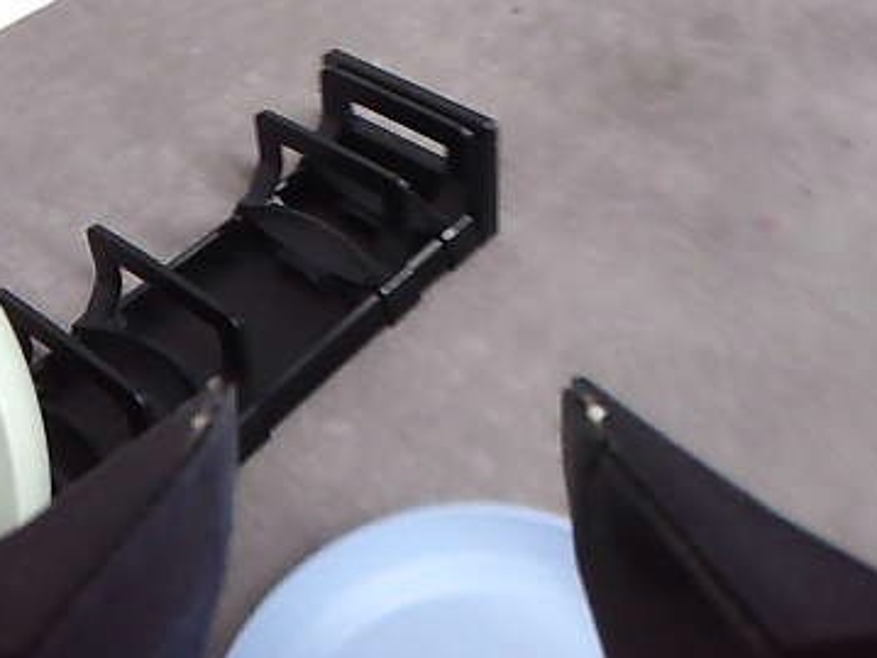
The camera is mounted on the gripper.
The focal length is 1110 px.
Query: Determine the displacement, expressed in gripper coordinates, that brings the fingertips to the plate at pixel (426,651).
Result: Go 0.010 meters right, 0.249 meters down and 0.232 meters forward.
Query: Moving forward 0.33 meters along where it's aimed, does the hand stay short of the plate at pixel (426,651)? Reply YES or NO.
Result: NO
